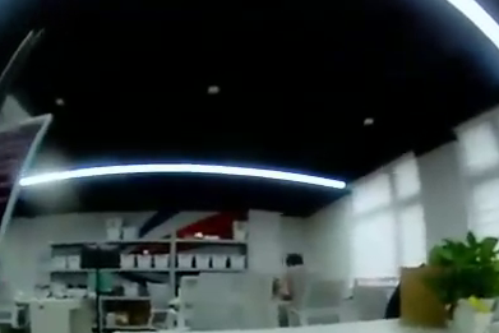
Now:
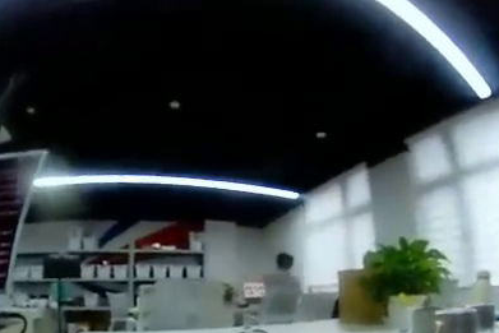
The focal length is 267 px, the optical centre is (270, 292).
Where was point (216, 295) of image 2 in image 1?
[261, 288]
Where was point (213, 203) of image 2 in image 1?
[255, 192]
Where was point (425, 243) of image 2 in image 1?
[495, 240]
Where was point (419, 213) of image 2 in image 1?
[470, 206]
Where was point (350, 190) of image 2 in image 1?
[398, 180]
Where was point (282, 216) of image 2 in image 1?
[327, 206]
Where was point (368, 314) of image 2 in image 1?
[431, 316]
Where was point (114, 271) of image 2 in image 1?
[155, 260]
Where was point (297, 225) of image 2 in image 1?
[344, 215]
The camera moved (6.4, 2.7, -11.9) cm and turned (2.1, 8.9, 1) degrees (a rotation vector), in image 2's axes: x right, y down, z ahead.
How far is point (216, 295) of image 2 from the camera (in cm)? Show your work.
In image 1: (261, 288)
Lens distortion: small
With the camera's turn undone = (261, 288) rotated by (-2.1, -8.9, -1) degrees = (219, 298)
Disparity in x = 219 - 216 = 3 px, too small to triangulate
Depth: about 160.0 cm
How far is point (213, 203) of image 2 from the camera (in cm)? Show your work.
In image 1: (255, 192)
Lens distortion: too large to triangulate
Depth: about 531.9 cm
